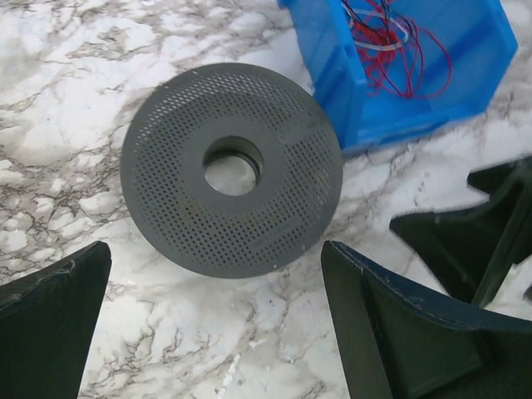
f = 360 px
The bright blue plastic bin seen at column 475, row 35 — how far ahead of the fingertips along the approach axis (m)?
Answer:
Still 0.251 m.
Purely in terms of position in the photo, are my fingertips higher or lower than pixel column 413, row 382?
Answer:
The fingertips are higher in the photo.
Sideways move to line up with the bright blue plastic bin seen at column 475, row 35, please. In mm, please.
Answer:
My estimate is 233 mm right.
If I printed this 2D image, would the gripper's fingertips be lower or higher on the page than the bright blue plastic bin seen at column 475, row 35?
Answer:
The gripper's fingertips are lower in the 2D image.
